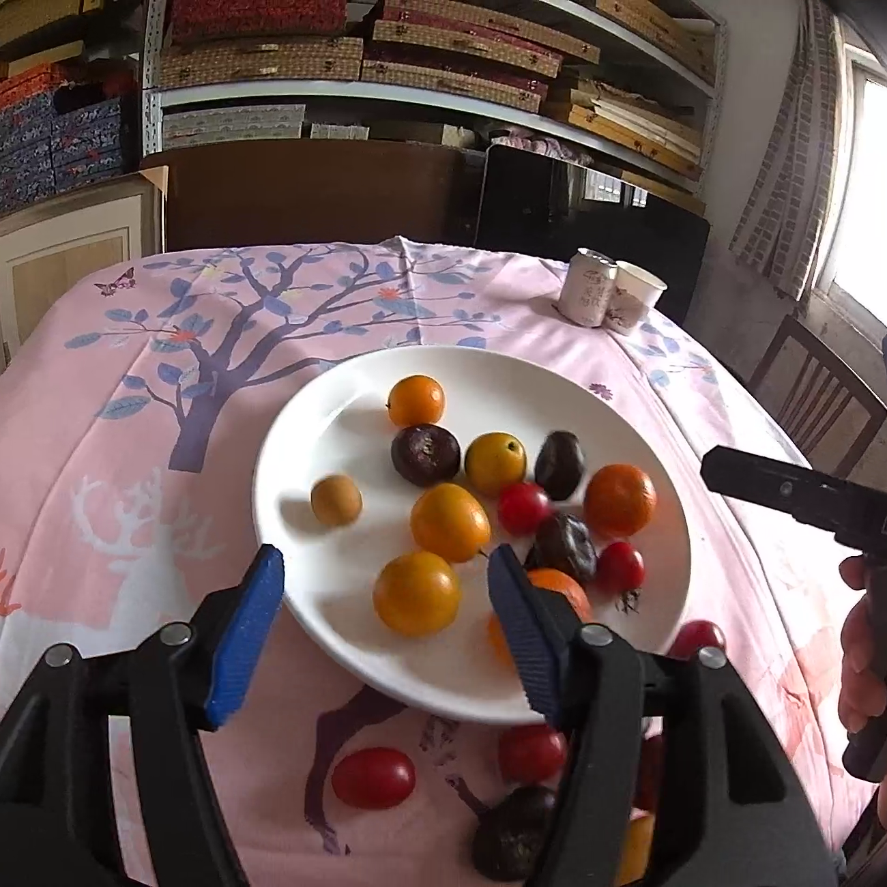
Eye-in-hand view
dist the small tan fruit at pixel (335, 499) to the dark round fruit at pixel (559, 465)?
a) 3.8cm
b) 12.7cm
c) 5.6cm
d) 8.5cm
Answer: b
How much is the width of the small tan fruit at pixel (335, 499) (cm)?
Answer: 2.6cm.
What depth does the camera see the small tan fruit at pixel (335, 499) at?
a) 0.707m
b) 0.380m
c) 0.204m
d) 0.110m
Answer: c
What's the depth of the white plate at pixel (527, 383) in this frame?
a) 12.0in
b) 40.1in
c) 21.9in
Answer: a
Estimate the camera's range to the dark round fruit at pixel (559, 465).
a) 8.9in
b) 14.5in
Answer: a
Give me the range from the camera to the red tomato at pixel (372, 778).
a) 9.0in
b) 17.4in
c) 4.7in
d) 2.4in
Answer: c
